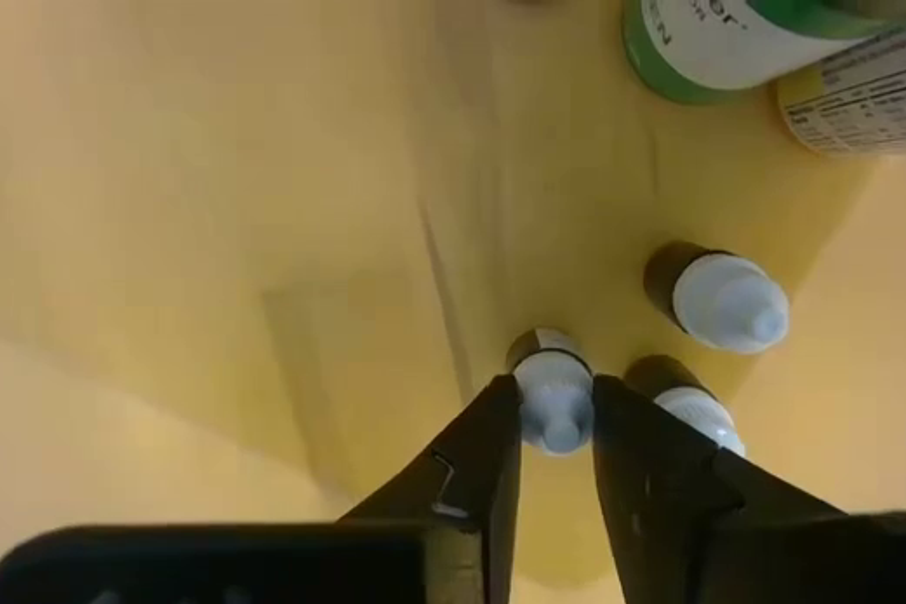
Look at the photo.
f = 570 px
(1) need width of the white cap @ (x=729, y=302)
Use metres.
Solution: About 0.021 m
(2) If you measured from the camera, would the small bottle @ (x=656, y=376) or the white cap @ (x=729, y=302) be closer?
Solution: The white cap
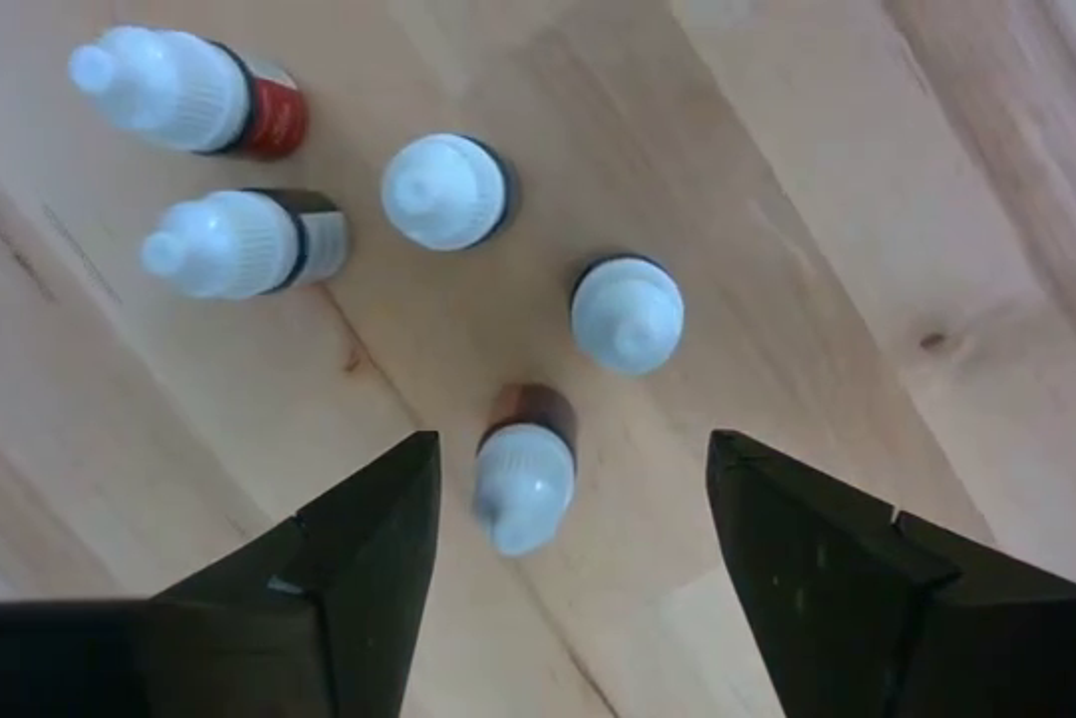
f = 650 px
(3) need width of the white-capped bottle @ (x=208, y=100)
Use metres.
Solution: About 0.017 m
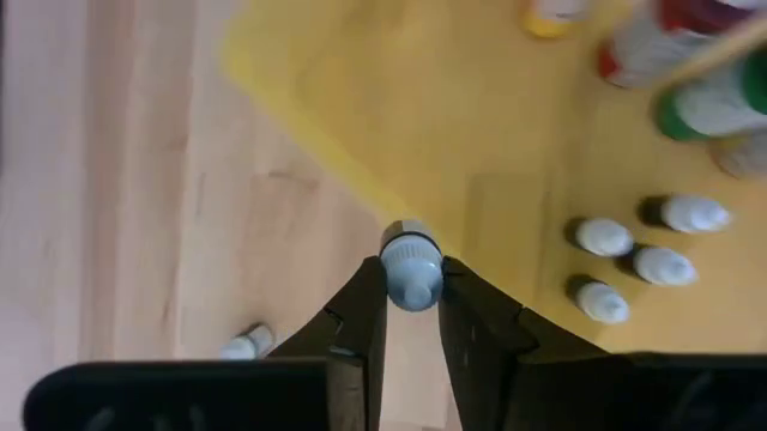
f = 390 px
(4) need width of the small bottle @ (x=690, y=214)
Use metres.
Solution: About 0.018 m
